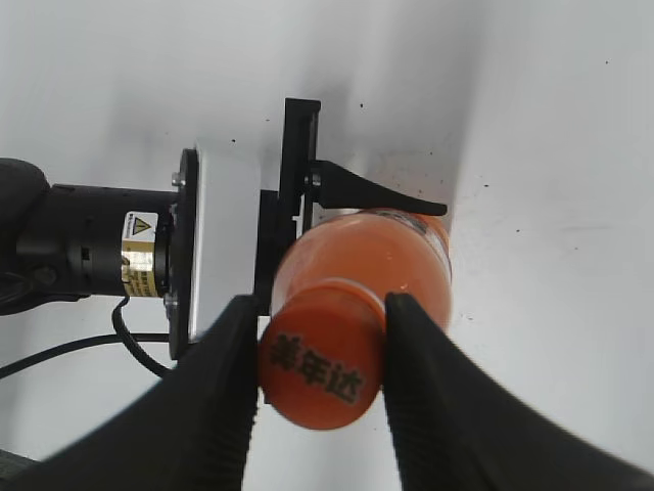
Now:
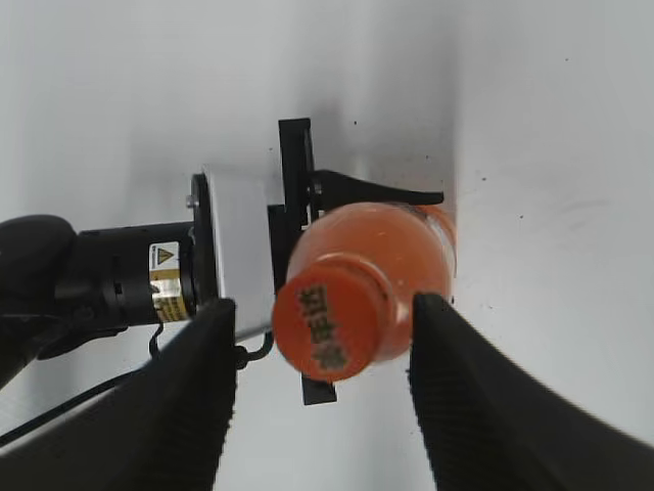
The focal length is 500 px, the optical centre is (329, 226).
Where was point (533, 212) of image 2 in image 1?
[531, 227]
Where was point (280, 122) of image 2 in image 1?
[287, 100]
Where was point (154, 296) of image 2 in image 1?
[123, 267]
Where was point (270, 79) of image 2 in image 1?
[277, 47]
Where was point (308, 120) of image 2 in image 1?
[318, 103]
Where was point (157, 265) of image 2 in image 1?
[132, 235]
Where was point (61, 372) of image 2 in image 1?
[19, 323]
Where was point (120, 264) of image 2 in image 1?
[91, 228]
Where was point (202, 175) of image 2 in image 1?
[194, 151]
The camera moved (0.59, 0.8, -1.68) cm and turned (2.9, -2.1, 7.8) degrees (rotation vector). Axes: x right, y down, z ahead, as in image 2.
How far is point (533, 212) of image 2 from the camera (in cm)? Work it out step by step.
In image 1: (531, 227)
Lens distortion: small
With the camera's turn undone = (531, 227) rotated by (-2.9, 2.1, -7.8) degrees = (553, 223)
Disparity in x = 553 - 533 = 20 px
Pixels from centre = 553 - 329 = 224 px
Depth = (focal length * move right - pixels from centre * move ahead) / disparity = (500 * 0.59 - 224 * (-1.68)) / 20 = (295 - (-376.32)) / 20 = 671.32 / 20 = 33.6 cm
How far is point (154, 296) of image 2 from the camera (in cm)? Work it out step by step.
In image 1: (123, 267)
Lens distortion: small
With the camera's turn undone = (123, 267) rotated by (-2.9, 2.1, -7.8) degrees = (152, 318)
Disparity in y = 318 - 296 = 22 px
Pixels from centre = 318 - 226 = 92 px
Depth = (focal length * move down - pixels from centre * move ahead) / disparity = (500 * 0.8 - 92 * (-1.68)) / 22 = (400 - (-154.56)) / 22 = 554.56 / 22 = 25.2 cm
